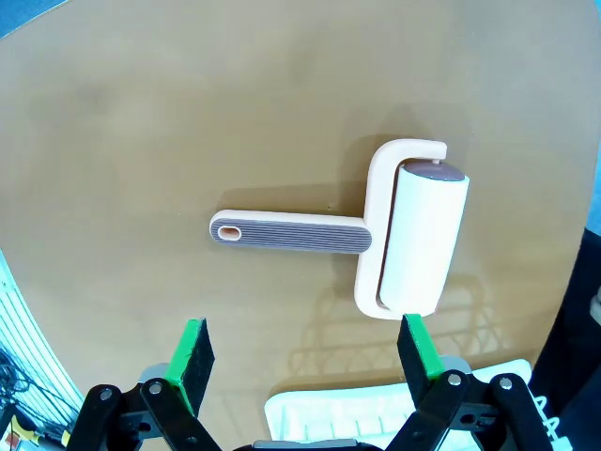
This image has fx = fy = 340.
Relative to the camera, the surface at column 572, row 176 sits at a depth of 226mm.
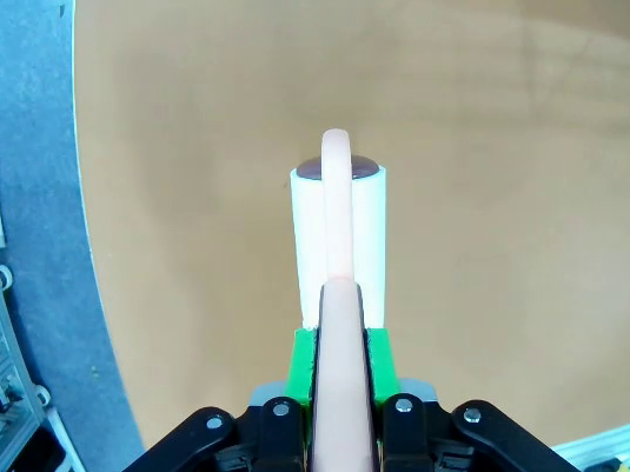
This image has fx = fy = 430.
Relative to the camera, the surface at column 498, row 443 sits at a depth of 85mm.
